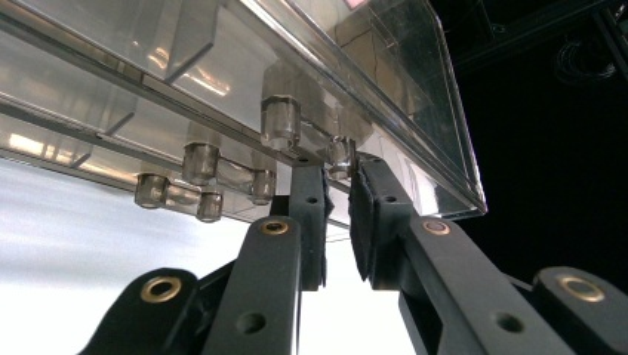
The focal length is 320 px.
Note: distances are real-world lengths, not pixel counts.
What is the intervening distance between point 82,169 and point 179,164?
36mm

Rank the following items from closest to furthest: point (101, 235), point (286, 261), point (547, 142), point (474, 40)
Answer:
point (286, 261) < point (101, 235) < point (547, 142) < point (474, 40)

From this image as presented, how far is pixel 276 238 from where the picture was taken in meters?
0.069

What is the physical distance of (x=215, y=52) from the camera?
6.8cm

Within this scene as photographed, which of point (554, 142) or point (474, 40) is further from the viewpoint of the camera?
point (474, 40)

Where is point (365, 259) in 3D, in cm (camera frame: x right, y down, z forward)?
(1.4, 2.2, 8.7)

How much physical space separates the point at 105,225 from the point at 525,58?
4.206ft

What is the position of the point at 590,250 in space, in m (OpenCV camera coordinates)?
(0.705, 0.187, 0.815)

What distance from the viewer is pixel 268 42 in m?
0.065

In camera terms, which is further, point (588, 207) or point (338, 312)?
point (588, 207)

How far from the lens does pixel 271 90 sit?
0.067m

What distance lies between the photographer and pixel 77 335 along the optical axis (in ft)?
0.344

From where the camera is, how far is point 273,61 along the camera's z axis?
0.225 feet

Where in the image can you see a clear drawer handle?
[339, 151]

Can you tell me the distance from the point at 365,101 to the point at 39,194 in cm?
11.1

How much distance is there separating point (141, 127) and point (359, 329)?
0.660ft

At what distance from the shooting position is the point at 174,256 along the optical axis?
13.7 centimetres

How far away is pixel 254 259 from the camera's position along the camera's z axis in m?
0.063
